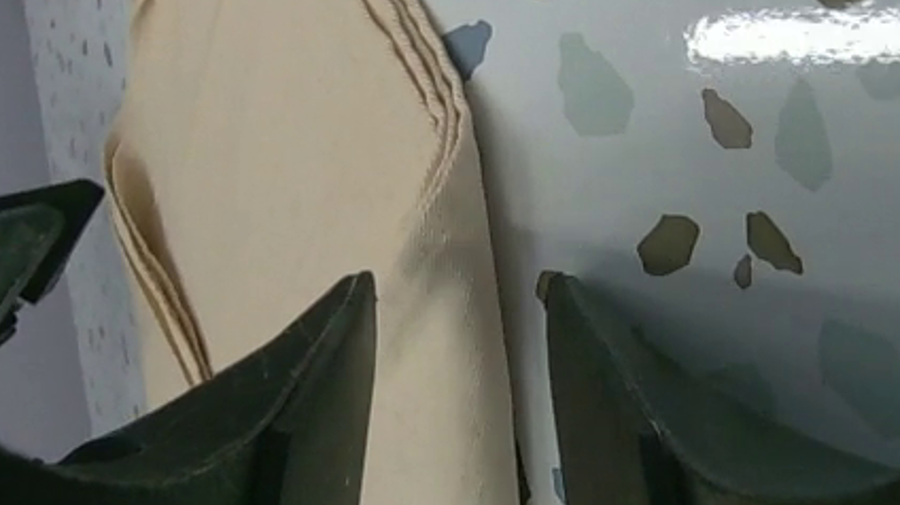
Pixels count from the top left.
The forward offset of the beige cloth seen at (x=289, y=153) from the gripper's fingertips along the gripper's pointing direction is 3.3 inches.
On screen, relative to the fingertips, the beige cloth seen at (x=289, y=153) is higher.
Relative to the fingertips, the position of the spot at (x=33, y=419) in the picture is lower.
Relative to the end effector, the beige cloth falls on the left.
